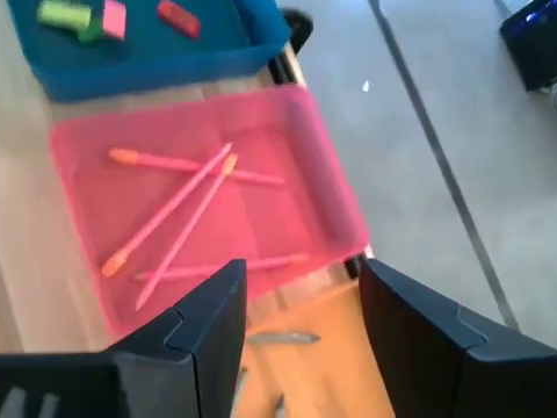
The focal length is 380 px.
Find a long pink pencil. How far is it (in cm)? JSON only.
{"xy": [115, 261], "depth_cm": 33.9}
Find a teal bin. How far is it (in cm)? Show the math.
Pixel: (225, 53)
Opposite edges: (23, 51), (280, 51)
Apparent span = 280 - 23 = 257 px
Physical span ≈ 25.5 cm
Depth = focal length * physical span / apparent span = 380 * 25.5 / 257 = 37.7 cm
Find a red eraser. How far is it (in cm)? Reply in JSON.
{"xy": [181, 19], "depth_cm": 42.6}
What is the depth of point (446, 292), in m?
1.622
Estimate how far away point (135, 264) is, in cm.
35.2
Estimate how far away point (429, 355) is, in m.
0.067
